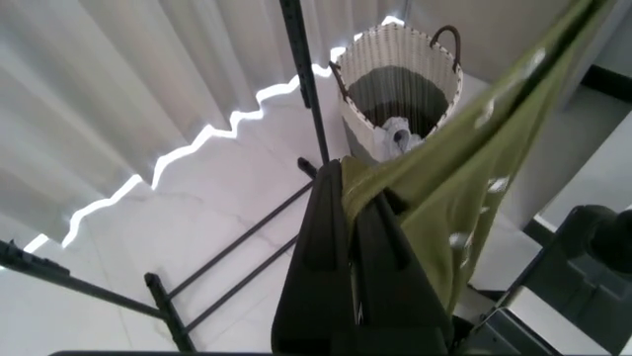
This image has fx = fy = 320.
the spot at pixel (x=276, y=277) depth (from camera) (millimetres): 1089
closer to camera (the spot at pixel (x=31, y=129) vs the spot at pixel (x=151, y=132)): spot at pixel (x=31, y=129)
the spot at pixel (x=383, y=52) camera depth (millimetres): 1125
